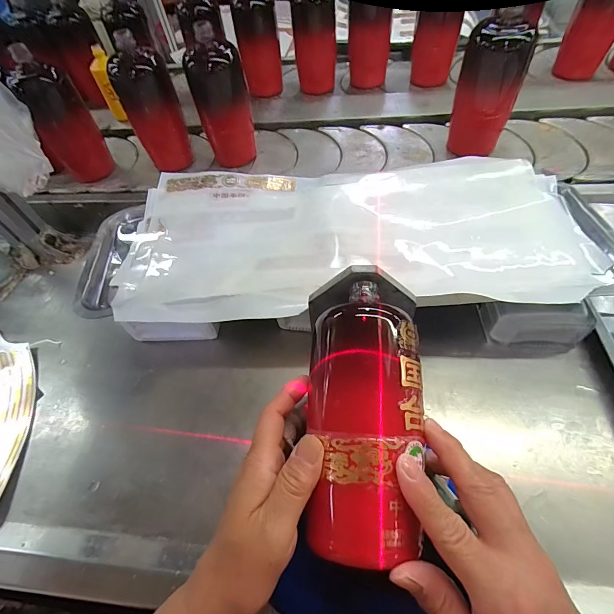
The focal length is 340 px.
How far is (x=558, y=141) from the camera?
0.554 meters

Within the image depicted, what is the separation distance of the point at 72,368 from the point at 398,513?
396 millimetres

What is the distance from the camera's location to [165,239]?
18.08 inches

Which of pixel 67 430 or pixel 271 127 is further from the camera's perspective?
pixel 271 127

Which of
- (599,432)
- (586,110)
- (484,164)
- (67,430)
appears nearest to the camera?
(599,432)

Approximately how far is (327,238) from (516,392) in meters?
0.264

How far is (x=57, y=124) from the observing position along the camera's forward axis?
528mm

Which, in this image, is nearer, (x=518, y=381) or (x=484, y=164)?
(x=518, y=381)

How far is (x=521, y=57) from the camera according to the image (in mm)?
435

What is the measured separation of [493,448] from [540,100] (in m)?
0.648

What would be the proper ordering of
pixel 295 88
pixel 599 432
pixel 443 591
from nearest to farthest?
pixel 443 591
pixel 599 432
pixel 295 88

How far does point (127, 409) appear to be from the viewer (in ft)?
1.203

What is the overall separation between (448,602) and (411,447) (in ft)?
0.257

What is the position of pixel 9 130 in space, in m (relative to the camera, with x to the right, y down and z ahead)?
(-0.309, -0.184, 0.354)

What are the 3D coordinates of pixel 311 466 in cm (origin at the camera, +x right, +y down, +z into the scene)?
(0.3, 10.0, 21.2)

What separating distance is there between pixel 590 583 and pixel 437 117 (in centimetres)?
65.1

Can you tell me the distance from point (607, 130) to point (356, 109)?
418 mm

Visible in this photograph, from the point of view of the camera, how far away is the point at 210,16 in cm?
63.6

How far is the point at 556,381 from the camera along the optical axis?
35.1 cm

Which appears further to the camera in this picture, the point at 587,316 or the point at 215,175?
the point at 215,175

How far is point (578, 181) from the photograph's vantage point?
0.497 meters

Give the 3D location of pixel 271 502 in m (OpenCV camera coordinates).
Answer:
(-0.021, 0.117, 0.203)

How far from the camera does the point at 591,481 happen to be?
29.1cm
